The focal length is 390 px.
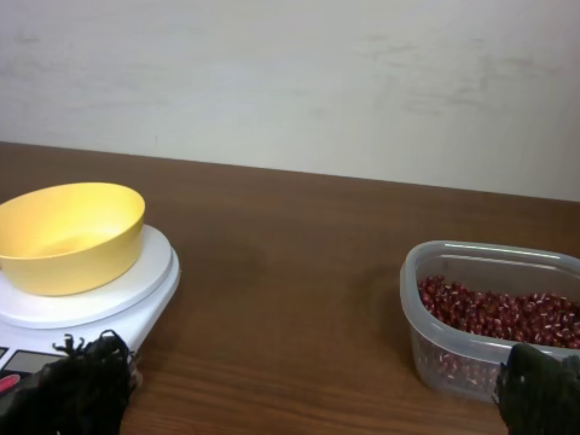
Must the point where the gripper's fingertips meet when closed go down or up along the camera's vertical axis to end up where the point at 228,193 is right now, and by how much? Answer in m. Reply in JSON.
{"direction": "up", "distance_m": 0.068}

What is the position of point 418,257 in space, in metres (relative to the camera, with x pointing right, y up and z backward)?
(0.102, -0.032, -0.303)

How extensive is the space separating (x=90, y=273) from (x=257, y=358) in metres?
0.142

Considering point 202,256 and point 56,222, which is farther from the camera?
point 202,256

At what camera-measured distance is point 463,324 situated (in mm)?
285

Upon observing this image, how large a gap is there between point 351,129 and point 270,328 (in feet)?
1.161

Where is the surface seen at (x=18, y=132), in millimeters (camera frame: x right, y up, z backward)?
(-469, 148, -712)

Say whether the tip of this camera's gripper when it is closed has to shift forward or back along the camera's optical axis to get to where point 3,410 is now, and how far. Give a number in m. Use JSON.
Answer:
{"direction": "back", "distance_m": 0.031}

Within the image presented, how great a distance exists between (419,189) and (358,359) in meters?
0.353

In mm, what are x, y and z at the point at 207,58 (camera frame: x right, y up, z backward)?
(-120, 233, -582)

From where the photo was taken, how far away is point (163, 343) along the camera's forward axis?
12.76 inches

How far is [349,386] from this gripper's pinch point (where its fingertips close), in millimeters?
217

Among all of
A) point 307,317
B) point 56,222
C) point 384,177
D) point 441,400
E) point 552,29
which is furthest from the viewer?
point 384,177

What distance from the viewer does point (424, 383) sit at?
0.288m

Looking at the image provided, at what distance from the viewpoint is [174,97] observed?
2.038ft

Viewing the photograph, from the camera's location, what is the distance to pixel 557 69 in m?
0.488

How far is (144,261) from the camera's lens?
0.353m

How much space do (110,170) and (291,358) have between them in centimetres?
45.5

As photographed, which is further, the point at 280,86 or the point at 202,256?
the point at 280,86

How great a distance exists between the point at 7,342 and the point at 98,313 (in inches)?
2.42

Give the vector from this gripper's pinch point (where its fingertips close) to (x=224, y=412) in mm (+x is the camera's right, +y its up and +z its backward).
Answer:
(-51, -98, -176)

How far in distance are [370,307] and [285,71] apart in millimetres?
368

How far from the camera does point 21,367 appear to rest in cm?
27.9

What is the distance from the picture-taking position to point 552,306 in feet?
0.983

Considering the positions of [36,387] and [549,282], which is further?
[549,282]

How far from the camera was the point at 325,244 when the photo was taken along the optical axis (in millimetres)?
454

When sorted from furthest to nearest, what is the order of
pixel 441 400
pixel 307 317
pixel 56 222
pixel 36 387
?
pixel 56 222 > pixel 307 317 > pixel 441 400 > pixel 36 387
